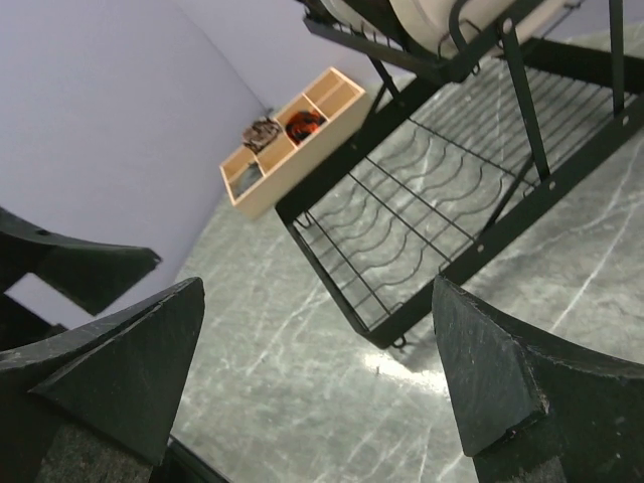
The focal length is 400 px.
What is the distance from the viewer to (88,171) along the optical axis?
71.2cm

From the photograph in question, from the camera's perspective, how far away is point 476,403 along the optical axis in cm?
10.2

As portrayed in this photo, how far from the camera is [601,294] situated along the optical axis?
14.54 inches

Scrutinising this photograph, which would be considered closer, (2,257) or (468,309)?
(468,309)

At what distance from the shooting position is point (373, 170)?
2.042ft

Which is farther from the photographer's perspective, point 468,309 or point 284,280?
point 284,280

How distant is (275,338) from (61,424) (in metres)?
0.505

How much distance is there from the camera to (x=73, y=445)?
0.252 ft

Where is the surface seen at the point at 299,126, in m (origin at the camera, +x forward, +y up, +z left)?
(0.728, 0.209, 0.057)

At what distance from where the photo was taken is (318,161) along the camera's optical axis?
724 millimetres

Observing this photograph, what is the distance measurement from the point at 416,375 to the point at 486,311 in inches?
13.68

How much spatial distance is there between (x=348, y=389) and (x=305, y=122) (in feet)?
1.562

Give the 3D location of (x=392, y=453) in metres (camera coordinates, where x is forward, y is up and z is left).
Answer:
(0.397, -0.216, -0.063)

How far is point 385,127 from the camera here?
604mm

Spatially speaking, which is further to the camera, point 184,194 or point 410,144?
point 184,194

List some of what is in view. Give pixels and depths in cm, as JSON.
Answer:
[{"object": "rack", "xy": [483, 262], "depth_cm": 41.7}, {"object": "tray", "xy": [310, 152], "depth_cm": 70.7}]

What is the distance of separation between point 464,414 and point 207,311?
24.87 inches

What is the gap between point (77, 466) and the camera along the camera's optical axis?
8.0 centimetres
